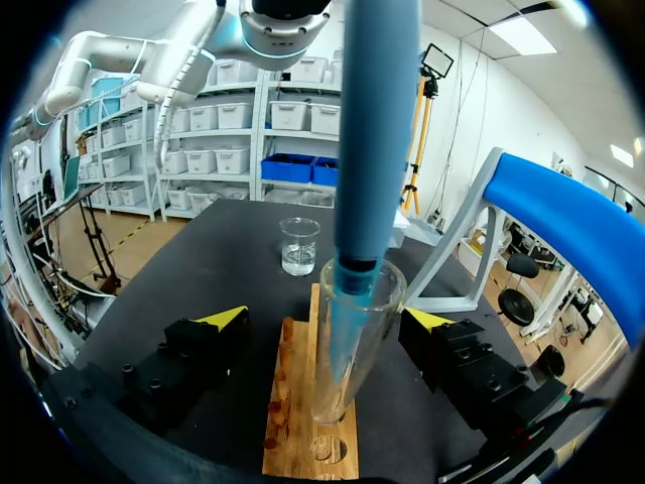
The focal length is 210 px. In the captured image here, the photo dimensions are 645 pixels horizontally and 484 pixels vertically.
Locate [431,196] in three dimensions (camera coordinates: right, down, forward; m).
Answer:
(1.263, -0.479, 2.312)

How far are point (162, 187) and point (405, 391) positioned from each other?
264.7cm

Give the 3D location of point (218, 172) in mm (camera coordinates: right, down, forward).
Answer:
(-1014, -588, 1741)

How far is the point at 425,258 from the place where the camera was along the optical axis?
0.451m

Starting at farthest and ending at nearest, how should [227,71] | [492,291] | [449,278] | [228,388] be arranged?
1. [492,291]
2. [227,71]
3. [449,278]
4. [228,388]

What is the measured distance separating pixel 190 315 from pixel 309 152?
83.65 inches

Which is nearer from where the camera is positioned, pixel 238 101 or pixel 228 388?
pixel 228 388

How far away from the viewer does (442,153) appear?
2063mm

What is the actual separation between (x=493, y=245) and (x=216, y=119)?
2.120 m

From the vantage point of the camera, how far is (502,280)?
5.473 feet

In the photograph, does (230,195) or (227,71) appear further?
(230,195)

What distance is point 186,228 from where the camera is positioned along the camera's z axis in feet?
1.446

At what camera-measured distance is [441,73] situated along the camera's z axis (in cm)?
111.4

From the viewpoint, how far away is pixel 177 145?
6.281ft

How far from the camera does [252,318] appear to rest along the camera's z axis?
0.265m

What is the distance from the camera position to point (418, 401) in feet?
0.565

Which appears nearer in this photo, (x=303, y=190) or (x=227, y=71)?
(x=227, y=71)

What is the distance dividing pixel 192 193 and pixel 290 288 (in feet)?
6.762

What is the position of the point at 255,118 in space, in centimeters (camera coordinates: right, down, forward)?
(-58.0, -95.4, 147.2)

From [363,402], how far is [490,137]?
3067mm

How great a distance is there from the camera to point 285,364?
168 millimetres

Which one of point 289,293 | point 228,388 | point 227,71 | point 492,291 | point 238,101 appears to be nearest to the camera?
point 228,388

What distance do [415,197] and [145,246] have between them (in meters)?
2.635
